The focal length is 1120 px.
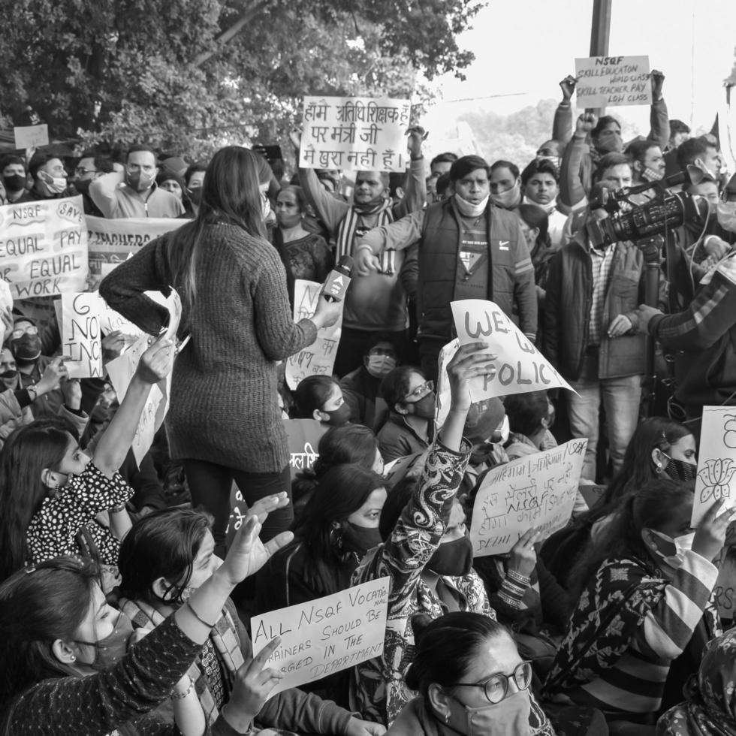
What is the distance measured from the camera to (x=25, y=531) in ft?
10.7

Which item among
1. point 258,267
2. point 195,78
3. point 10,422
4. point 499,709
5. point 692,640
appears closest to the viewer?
point 499,709

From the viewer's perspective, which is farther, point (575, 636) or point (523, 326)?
point (523, 326)

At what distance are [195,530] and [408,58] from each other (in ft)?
52.2

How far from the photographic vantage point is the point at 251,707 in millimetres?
2477

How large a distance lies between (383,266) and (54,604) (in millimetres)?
4486

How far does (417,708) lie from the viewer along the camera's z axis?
255 cm

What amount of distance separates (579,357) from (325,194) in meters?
1.94

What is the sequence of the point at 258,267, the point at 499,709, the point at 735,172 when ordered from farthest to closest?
1. the point at 735,172
2. the point at 258,267
3. the point at 499,709

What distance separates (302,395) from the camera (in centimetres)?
538

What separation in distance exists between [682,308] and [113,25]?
35.4ft

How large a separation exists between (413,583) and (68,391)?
10.9 feet

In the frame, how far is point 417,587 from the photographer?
327 cm

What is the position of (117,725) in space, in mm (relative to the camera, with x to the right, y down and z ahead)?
(-487, 694, 2184)

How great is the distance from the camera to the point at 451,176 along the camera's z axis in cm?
617

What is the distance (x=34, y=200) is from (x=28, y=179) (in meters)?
2.21

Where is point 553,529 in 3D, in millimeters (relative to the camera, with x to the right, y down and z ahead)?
(702, 611, 4258)

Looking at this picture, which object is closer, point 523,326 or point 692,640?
point 692,640

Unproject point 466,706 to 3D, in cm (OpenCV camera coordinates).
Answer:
(22, 75, 248)

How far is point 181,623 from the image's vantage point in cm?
219

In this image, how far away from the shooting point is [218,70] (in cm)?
1675

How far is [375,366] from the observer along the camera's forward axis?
637 cm
